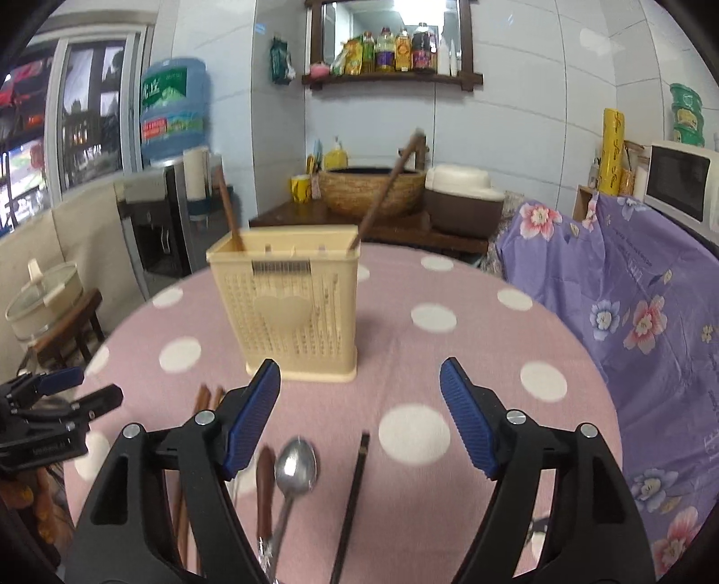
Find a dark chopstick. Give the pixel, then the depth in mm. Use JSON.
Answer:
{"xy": [353, 499], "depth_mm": 183}

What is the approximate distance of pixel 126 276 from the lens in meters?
0.845

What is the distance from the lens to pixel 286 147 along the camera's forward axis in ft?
3.403

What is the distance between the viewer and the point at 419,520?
0.535 feet

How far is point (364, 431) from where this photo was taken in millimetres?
247

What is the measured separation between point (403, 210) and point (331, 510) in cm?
83.4

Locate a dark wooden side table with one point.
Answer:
[360,225]

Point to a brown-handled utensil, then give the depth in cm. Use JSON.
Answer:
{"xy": [265, 485], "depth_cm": 18.2}

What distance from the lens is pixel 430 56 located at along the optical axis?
74.9cm

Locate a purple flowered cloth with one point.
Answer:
(629,315)

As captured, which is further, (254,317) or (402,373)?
(402,373)

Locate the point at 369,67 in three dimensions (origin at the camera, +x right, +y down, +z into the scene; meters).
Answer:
(0.037, -0.917, 0.864)

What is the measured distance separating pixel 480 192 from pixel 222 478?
0.749 m

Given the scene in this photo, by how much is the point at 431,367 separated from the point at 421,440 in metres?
0.104

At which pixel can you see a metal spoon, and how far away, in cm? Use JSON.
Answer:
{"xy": [295, 467], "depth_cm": 19.3}

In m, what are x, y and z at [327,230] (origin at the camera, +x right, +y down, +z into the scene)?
(-0.034, -0.063, 0.288)

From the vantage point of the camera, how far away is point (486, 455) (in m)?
0.064

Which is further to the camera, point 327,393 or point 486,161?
point 486,161

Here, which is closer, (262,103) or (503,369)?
(503,369)

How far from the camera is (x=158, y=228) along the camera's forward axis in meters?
0.829

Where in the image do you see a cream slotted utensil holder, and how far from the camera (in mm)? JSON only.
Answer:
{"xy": [290, 312], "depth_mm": 255}

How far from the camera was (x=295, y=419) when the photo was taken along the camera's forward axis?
25.6cm

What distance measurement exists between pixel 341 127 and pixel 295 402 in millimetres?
1188
